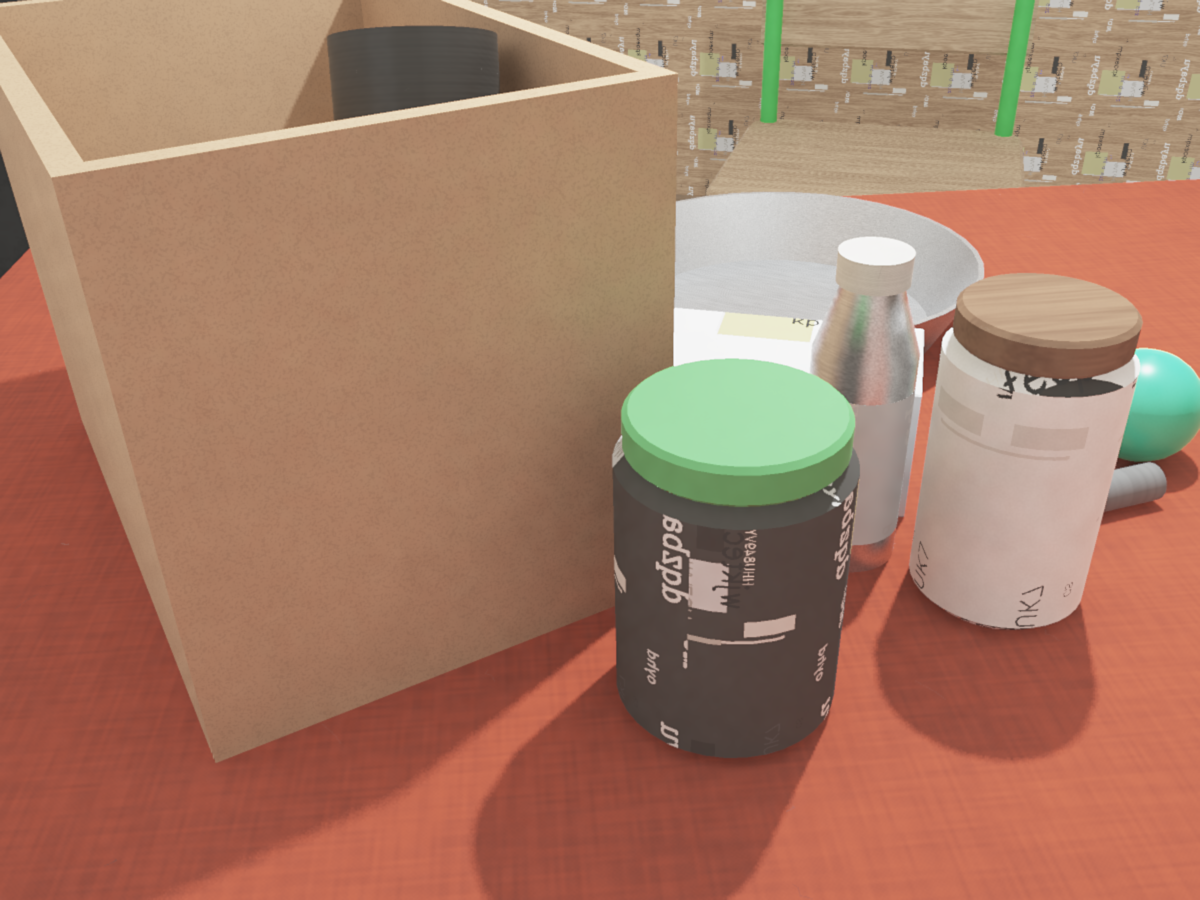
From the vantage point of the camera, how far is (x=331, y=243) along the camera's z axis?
1.144 ft

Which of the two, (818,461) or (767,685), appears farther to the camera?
(767,685)

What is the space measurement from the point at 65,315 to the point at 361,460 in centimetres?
15.7

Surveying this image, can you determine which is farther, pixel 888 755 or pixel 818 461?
pixel 888 755

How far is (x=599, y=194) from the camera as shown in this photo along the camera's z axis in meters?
0.39

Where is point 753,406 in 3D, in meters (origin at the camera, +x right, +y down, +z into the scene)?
(0.051, -0.015, 0.378)

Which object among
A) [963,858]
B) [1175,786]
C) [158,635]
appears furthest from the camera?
[158,635]

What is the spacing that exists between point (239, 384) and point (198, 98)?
0.30 m

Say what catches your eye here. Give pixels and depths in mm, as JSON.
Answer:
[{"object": "bottle", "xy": [873, 380], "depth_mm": 453}]

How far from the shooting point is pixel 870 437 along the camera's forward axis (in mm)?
467

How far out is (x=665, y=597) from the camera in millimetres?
377

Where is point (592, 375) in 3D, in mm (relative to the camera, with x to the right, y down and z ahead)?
(-3, -28, 424)

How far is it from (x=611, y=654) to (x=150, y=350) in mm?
218

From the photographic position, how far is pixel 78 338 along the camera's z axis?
0.41 meters

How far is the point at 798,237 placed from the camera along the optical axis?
0.80 meters

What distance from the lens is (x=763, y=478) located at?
1.136 feet

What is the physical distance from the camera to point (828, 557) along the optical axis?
0.37 meters

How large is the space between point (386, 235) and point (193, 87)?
29.1 centimetres
